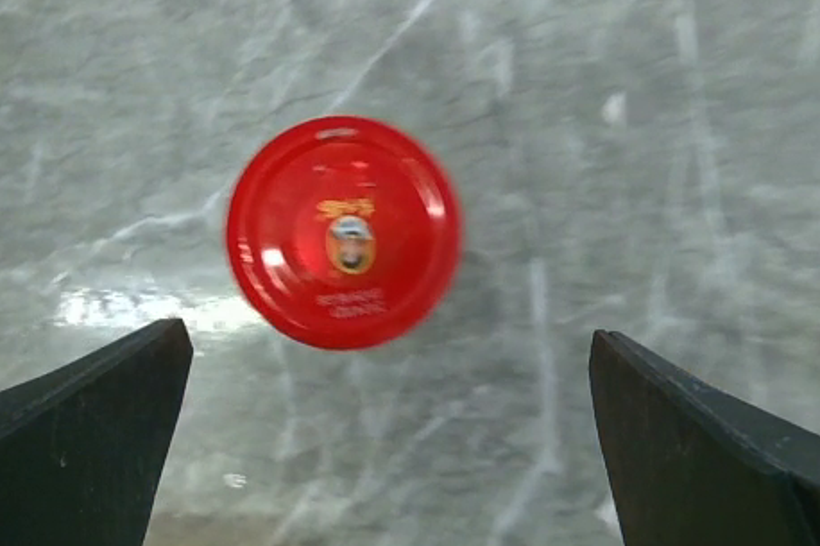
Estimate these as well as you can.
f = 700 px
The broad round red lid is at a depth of 8 in.
